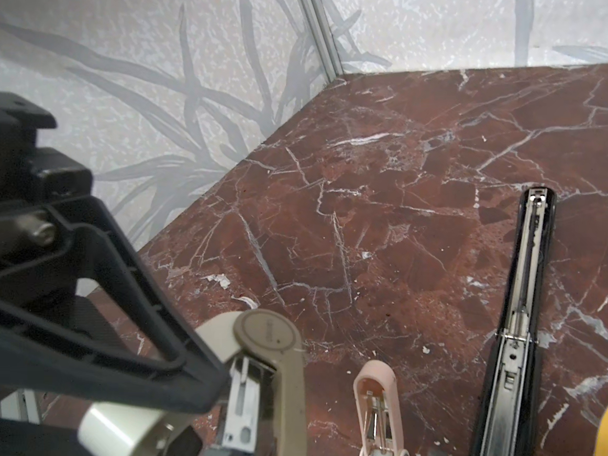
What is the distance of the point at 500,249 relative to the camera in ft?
0.98

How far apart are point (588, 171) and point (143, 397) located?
0.40m

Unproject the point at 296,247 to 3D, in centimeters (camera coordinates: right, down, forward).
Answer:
(-0.8, 2.5, 42.6)

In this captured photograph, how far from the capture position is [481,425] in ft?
0.64

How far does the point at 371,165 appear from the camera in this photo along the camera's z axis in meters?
0.48

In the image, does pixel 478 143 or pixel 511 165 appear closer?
pixel 511 165

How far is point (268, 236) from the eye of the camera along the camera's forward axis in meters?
0.47

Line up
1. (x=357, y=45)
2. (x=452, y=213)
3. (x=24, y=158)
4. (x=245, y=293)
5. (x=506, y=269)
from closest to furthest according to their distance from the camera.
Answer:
1. (x=24, y=158)
2. (x=506, y=269)
3. (x=452, y=213)
4. (x=245, y=293)
5. (x=357, y=45)

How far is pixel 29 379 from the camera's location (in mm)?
82

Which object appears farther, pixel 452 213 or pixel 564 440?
pixel 452 213

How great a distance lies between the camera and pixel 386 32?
673 millimetres

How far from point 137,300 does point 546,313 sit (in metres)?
0.27

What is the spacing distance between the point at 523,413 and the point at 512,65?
51.9 centimetres

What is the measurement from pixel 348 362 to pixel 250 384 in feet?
0.65

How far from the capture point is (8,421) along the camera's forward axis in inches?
3.83

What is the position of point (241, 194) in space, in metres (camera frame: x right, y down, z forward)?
(-0.096, -0.046, 0.579)

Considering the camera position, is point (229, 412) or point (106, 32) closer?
point (229, 412)

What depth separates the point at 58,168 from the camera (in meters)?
0.12

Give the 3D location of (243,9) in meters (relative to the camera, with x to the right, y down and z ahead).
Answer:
(-0.104, -0.361, 0.683)

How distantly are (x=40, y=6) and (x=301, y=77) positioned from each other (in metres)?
0.43

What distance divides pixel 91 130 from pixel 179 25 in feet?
0.69

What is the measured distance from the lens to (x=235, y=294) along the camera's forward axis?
1.355ft

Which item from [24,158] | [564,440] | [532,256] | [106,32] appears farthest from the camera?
[106,32]
